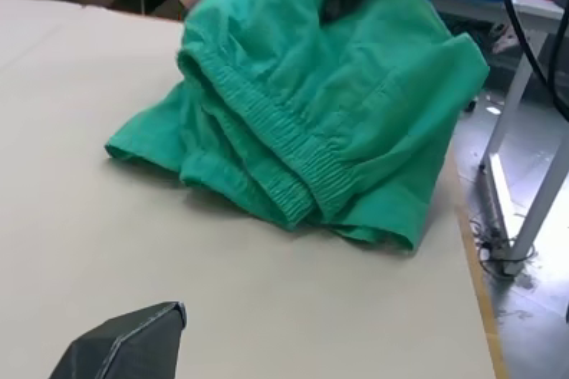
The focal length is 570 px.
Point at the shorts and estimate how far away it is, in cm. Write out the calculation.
Pixel: (318, 86)
Opposite edges: (185, 35), (447, 145)
Apparent span = √((447 − 185)² + (145 − 35)²) = 284 px
Actual span ≈ 18.4 cm
Depth = focal length × actual span / apparent span = 570 × 18.4 / 284 = 36.9 cm
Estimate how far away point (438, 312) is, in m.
0.322
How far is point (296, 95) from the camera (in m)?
0.368
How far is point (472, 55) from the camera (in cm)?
35.5
